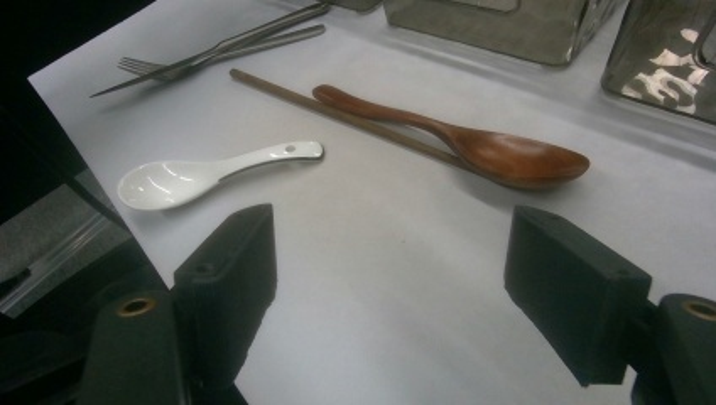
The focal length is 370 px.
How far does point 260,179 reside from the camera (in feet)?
0.791

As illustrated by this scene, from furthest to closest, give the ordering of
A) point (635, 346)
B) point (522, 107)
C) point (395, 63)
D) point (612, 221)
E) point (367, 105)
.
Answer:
point (395, 63)
point (367, 105)
point (522, 107)
point (612, 221)
point (635, 346)

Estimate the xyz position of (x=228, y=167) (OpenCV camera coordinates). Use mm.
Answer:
(-85, -23, 243)

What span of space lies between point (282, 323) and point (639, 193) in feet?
0.602

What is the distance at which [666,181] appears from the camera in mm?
174

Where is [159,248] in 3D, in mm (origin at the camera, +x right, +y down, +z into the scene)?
(-124, 29, 229)

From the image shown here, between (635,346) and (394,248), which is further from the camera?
(394,248)

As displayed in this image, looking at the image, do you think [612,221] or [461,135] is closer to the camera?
[612,221]

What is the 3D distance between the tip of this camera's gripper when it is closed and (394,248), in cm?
8.0

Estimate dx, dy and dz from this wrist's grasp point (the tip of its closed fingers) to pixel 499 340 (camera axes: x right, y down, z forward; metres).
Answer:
(0.051, 0.051, 0.042)

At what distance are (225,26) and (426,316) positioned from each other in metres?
0.359

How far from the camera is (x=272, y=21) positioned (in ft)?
1.185

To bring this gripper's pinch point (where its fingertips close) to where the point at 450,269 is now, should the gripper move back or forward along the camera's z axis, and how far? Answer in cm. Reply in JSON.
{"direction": "forward", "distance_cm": 6.4}

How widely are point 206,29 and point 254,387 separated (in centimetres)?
36.1

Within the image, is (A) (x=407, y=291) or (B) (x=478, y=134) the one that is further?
(B) (x=478, y=134)

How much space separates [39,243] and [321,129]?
5.239ft

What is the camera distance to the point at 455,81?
24.8 cm

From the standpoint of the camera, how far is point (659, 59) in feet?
0.577

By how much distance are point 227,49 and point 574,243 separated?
34.8cm

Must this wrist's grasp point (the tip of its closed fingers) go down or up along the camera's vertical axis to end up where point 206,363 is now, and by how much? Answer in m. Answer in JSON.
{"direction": "down", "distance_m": 0.023}

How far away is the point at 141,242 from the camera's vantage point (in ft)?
0.776

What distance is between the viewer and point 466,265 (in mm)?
175

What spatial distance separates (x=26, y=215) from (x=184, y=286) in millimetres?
1895

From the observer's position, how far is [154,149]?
288mm

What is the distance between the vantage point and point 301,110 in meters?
0.271

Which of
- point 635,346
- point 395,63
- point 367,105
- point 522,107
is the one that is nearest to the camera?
point 635,346

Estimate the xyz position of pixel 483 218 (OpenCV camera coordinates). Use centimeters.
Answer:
(6.4, 0.8, 18.7)
